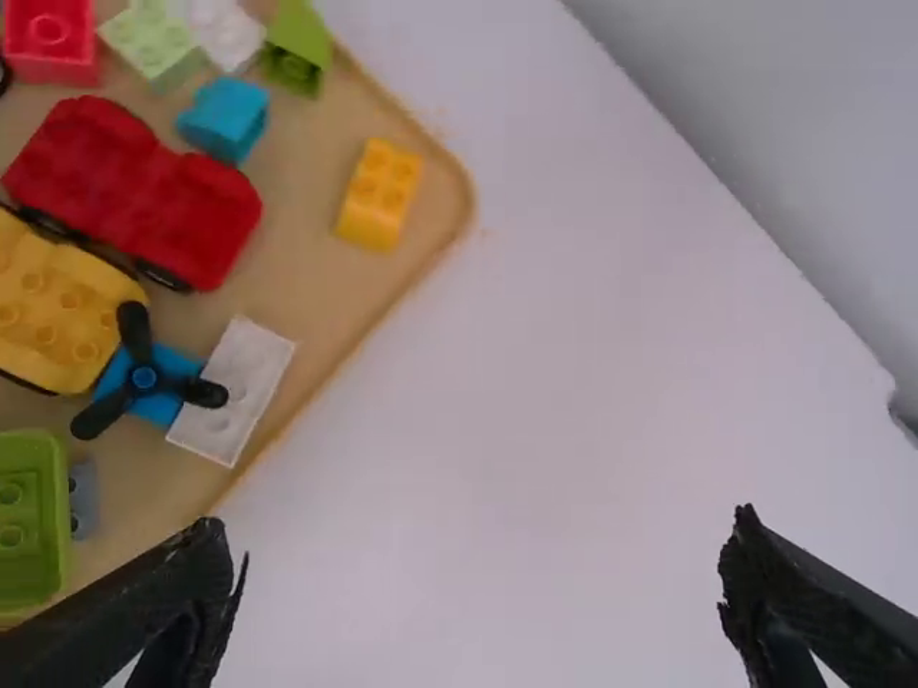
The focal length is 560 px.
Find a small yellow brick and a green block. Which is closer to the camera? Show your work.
Small yellow brick: at (376, 197), depth: about 29.1 cm
Green block: at (25, 523), depth: about 21.3 cm
Comparison: 21.3 < 29.1
Closer to the camera: green block
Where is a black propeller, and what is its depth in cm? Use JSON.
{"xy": [144, 377], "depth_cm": 23.6}
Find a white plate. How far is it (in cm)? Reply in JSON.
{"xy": [241, 386], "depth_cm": 26.1}
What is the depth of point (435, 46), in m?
0.341
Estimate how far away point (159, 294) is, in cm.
26.7
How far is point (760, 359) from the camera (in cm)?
39.7
